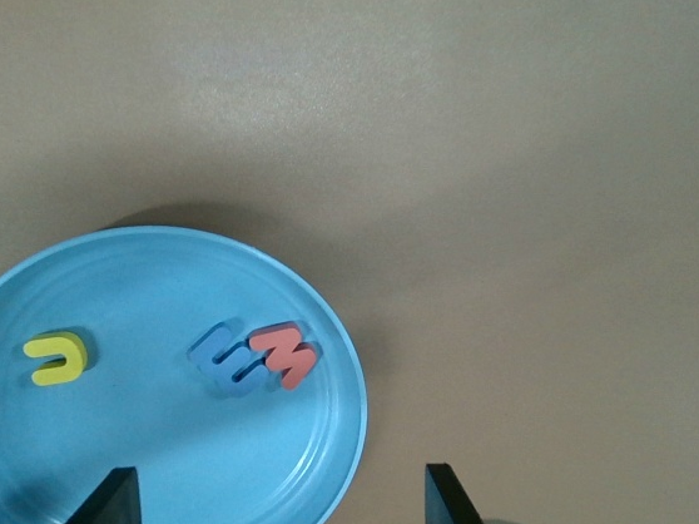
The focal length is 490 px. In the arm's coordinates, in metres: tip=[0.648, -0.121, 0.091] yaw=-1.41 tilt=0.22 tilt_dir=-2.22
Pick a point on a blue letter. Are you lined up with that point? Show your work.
Blue letter: at (226, 356)
Where the gripper would land: (267, 369)
Error right in the image ≈ -0.020 m
Error up in the image ≈ 0.007 m
Image right, in the arm's axes = (cos(yaw), sin(yaw)) = (cos(-1.41), sin(-1.41)) = (0.160, -0.987)
Image up, in the arm's axes = (-sin(yaw), cos(yaw)) = (0.987, 0.160)
Move = error right × image right + error up × image up = -0.020 × (0.160, -0.987) + 0.007 × (0.987, 0.160) = (0.004, 0.021) m
Goal = tip + move = (0.648, -0.121) + (0.004, 0.021) = (0.652, -0.100) m
Length of the move = √(0.004² + 0.021²) = 0.021 m
Lined up (within 0.02 m)? 0.021 ≥ 0.02, so no
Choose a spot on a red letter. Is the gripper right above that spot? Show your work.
Red letter: at (286, 354)
Where the gripper would land: (267, 369)
Error right in the image ≈ 0.009 m
Error up in the image ≈ 0.009 m
Image right, in the arm's axes = (cos(yaw), sin(yaw)) = (cos(-1.41), sin(-1.41)) = (0.160, -0.987)
Image up, in the arm's axes = (-sin(yaw), cos(yaw)) = (0.987, 0.160)
Move = error right × image right + error up × image up = 0.009 × (0.160, -0.987) + 0.009 × (0.987, 0.160) = (0.010, -0.007) m
Goal = tip + move = (0.648, -0.121) + (0.010, -0.007) = (0.658, -0.128) m
Length of the move = √(0.010² + (-0.007)²) = 0.012 m
Lined up (within 0.02 m)? 0.012 < 0.02, so yes
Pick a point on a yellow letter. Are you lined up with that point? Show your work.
Yellow letter: at (58, 356)
Where the gripper would land: (267, 369)
Error right in the image ≈ -0.099 m
Error up in the image ≈ 0.012 m
Image right, in the arm's axes = (cos(yaw), sin(yaw)) = (cos(-1.41), sin(-1.41)) = (0.160, -0.987)
Image up, in the arm's axes = (-sin(yaw), cos(yaw)) = (0.987, 0.160)
Move = error right × image right + error up × image up = -0.099 × (0.160, -0.987) + 0.012 × (0.987, 0.160) = (-0.004, 0.100) m
Goal = tip + move = (0.648, -0.121) + (-0.004, 0.100) = (0.644, -0.021) m
Length of the move = √((-0.004)² + 0.100²) = 0.100 m
Lined up (within 0.02 m)? 0.100 ≥ 0.02, so no
